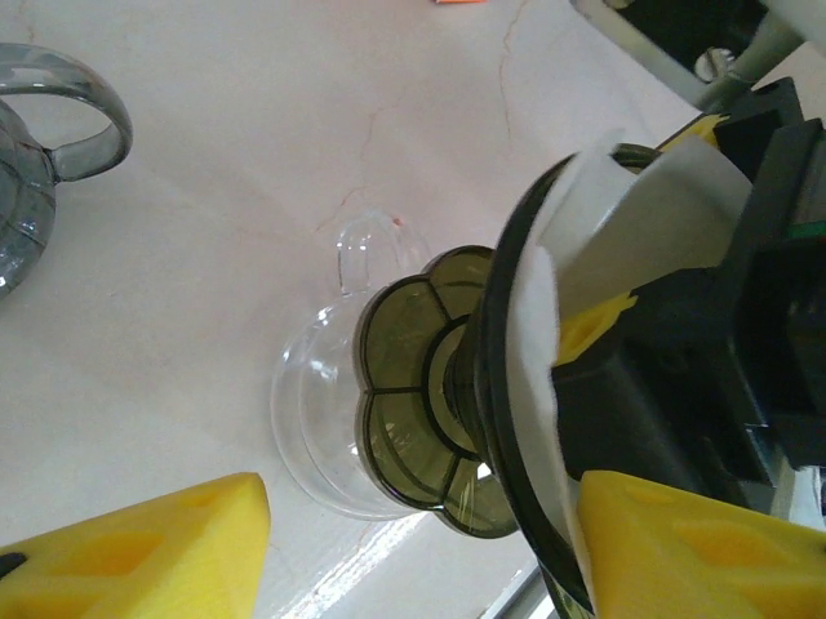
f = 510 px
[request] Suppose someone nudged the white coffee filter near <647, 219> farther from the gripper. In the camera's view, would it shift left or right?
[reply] right
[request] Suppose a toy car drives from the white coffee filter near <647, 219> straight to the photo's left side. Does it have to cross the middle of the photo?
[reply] yes
